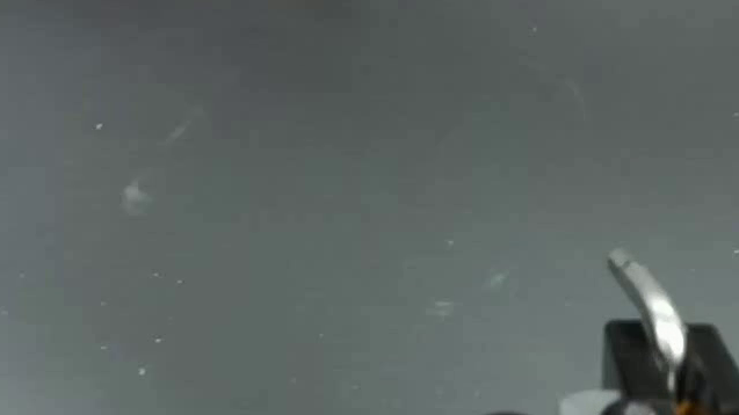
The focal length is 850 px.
Depth estimate for the surface at [497, 232], please.
Answer:
36.6 cm
Compare the depth of the surface at [500, 45] and the surface at [281, 401]. Which is farther?
Answer:
the surface at [500, 45]
How much distance separates the camera from the surface at [128, 186]?
Answer:
36.1 cm
Can you measure the surface at [227, 209] to the surface at [500, 45]?
Answer:
15.2 cm
Depth estimate for the surface at [122, 211], please.
Answer:
35.5 cm
